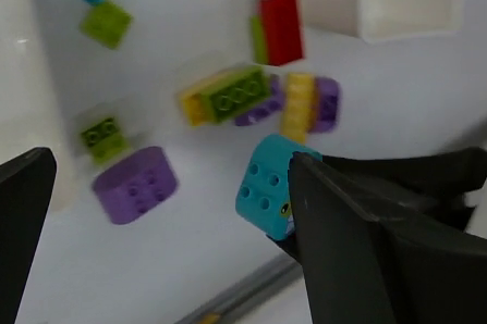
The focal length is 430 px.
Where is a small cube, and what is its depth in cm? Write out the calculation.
Pixel: (107, 22)
Edges: (96, 41), (117, 5)
Apparent span = √((117 − 96)² + (41 − 5)²) = 42 px
Actual span ≈ 3.4 cm
Distance from the camera = focal length × actual span ÷ apparent span = 430 × 3.4 ÷ 42 = 34.8 cm
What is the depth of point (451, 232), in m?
0.079
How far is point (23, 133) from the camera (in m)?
0.347
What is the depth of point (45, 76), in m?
0.345
